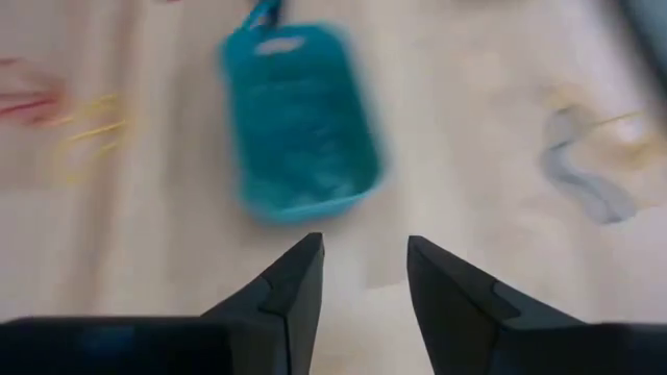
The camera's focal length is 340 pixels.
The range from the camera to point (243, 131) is 27.6 cm.
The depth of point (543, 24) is 38.8 cm.
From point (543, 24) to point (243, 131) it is 36.6 cm.
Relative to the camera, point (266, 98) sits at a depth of 30.5 cm.
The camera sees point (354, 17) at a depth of 36.0 cm.
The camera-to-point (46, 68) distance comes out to 29.7 cm.
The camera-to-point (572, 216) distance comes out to 30.2 cm.
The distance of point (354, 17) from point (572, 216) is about 29.0 cm.
